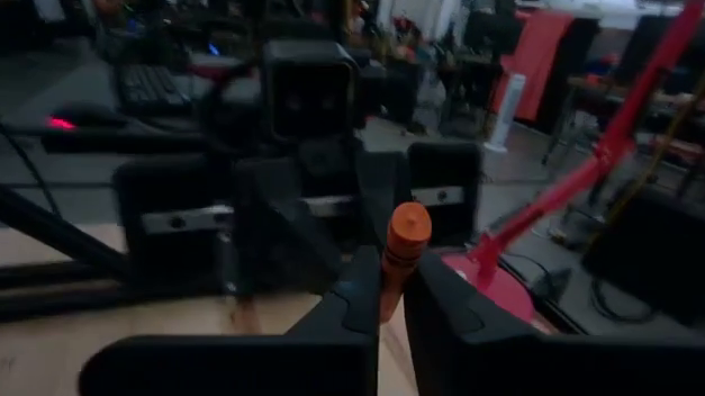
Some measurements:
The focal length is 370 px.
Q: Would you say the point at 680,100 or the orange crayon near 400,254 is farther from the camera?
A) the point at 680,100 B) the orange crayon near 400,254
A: A
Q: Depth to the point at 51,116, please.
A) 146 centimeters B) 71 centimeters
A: B
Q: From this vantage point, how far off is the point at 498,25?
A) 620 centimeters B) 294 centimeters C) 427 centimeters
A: C
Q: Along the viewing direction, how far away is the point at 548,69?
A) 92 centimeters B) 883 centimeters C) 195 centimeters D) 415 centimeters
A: D
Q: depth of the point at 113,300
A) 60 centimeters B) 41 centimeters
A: B
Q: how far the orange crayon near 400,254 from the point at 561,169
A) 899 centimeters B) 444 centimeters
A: B
